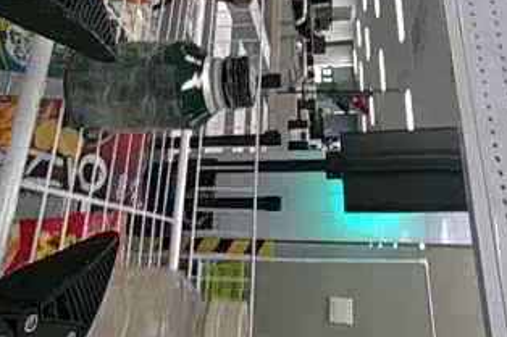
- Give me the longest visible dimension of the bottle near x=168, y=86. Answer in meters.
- 0.133 m
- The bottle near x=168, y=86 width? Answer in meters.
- 0.057 m
